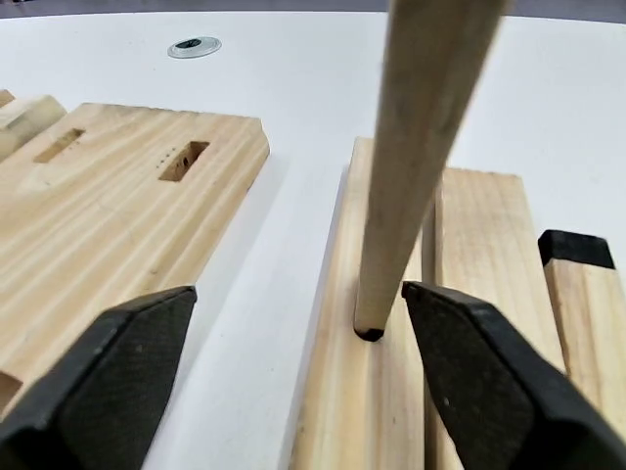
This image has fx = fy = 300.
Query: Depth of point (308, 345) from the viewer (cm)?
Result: Point (308, 345) sits about 12.3 centimeters away.
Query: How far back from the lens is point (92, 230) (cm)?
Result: I'd say 13.3 centimeters.
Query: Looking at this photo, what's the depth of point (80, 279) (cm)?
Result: The depth is 11.7 centimeters.
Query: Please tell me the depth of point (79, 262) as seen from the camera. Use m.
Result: Its depth is about 0.122 meters.
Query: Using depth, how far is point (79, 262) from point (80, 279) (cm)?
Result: The distance is about 0.9 centimeters.
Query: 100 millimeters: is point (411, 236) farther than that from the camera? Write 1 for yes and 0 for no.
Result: 0
